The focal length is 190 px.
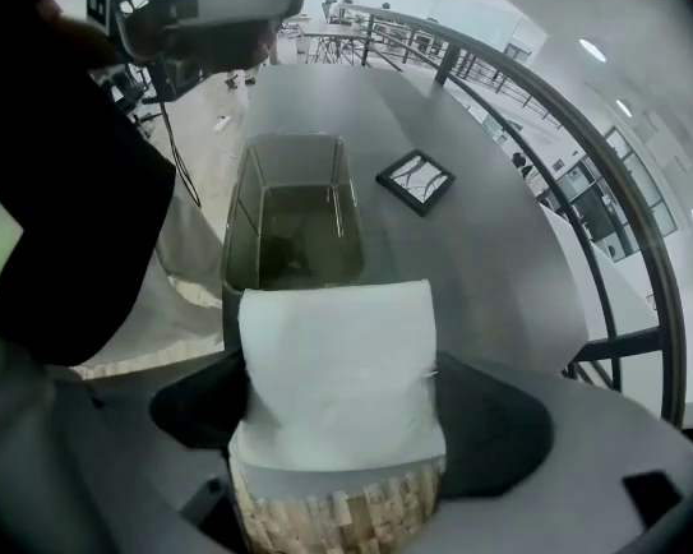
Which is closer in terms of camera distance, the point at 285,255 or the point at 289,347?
the point at 289,347

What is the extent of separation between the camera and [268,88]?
1.421 ft

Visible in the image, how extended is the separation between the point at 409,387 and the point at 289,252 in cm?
25.5

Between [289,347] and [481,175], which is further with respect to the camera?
[481,175]

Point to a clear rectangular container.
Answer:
(243, 217)

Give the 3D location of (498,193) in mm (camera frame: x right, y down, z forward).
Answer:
(397, -210, 401)

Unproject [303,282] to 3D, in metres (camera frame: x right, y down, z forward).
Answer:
(-0.063, 0.009, 0.274)

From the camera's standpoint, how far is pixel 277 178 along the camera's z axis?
0.974 ft

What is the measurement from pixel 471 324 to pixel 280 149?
0.405 meters

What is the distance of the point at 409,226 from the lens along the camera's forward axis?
0.321 m

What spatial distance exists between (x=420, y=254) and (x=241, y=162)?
29.7cm

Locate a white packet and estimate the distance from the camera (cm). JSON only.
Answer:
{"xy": [341, 381], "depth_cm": 6.9}

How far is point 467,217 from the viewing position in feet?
1.150

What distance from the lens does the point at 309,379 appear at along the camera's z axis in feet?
0.223

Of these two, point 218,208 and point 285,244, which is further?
point 218,208

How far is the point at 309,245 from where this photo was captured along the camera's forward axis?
0.956 feet

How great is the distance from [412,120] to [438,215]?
0.356 meters

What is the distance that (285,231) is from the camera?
0.293 metres

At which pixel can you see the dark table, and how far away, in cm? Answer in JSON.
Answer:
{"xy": [442, 261], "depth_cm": 30.9}

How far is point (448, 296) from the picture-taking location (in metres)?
0.290
